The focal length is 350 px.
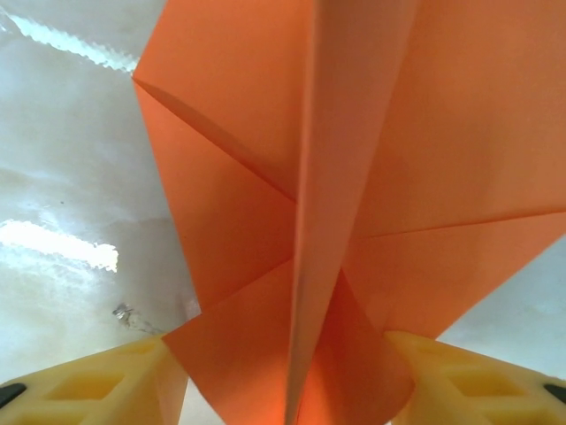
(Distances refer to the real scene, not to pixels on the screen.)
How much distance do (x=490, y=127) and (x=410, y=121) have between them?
0.061 ft

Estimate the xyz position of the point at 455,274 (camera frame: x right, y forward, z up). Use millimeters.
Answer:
(44, 88, -15)

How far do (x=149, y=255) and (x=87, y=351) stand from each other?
0.113 ft

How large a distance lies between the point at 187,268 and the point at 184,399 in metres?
0.042

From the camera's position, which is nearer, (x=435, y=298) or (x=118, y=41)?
(x=118, y=41)

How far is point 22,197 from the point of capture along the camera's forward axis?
7.7 cm

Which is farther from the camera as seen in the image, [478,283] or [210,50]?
[478,283]

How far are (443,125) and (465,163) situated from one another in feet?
0.035

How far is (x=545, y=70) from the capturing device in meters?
0.073

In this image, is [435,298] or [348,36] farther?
[435,298]

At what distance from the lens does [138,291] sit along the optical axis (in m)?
0.086

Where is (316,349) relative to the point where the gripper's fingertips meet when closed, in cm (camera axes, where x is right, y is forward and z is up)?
(0.7, -1.3, 0.5)

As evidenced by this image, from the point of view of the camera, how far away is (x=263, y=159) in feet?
0.243

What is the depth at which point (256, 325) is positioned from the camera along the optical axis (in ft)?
0.250

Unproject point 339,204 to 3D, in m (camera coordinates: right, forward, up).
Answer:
(0.012, 0.076, 0.003)

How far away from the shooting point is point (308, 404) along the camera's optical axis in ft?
0.271

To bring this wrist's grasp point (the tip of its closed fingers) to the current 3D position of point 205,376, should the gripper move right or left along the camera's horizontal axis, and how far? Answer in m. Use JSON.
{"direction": "left", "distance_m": 0.018}

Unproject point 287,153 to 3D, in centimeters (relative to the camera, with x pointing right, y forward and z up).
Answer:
(0.1, 7.4, 1.3)

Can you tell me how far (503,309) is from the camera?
0.307 feet

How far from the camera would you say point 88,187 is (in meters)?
0.077

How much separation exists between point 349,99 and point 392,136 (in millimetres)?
13

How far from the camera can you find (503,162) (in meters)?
0.079

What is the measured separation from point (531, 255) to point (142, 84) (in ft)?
0.329

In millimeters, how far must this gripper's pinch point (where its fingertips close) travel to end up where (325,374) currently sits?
19
